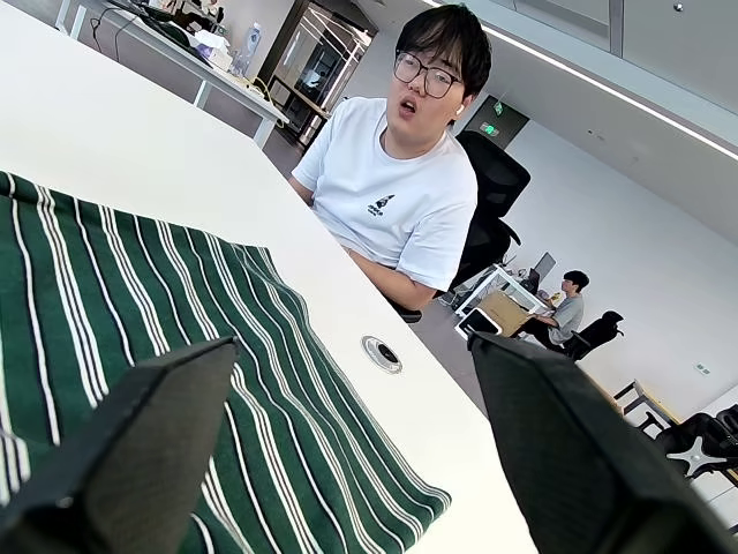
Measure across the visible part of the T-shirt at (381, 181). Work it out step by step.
Physical size ≈ 45.3 cm
Edges: (312, 145), (467, 227)
Size in the image = sqrt((467 - 312)^2 + (227 - 145)^2) = 175 px
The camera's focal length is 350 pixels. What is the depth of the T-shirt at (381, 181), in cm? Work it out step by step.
Distance from the camera = focal length * physical size / size in the image = 350 * 45.3 / 175 = 90.6 cm
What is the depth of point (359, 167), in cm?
85.3
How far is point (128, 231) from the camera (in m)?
0.276
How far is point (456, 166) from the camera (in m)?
0.829
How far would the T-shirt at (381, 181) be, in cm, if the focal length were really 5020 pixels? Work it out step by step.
Distance from the camera = focal length * physical size / size in the image = 5020 * 45.3 / 175 = 1299.5 cm
